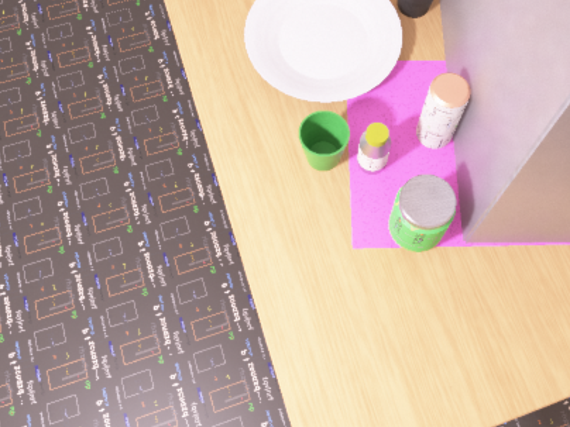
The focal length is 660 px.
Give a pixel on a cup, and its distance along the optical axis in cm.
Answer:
(323, 138), 94.2 cm

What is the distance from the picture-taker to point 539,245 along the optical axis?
88.8 cm

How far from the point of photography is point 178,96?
67.04 inches

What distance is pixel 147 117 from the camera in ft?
5.532

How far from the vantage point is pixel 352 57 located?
3.259 feet

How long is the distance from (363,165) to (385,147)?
2.34 inches

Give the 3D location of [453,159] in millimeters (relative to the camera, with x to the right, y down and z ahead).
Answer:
(247, -79, 934)

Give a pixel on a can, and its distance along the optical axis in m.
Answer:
[442,110], 0.830 m

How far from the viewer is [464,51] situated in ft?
2.821

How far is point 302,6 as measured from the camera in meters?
1.027

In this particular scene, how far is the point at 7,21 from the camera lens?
1.797 m

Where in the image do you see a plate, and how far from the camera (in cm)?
[323, 35], 100.8 cm

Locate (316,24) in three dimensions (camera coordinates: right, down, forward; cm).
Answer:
(5.1, -29.9, 101.5)

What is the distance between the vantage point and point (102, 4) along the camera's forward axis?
5.924 feet

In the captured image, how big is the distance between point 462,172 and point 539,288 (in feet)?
0.616
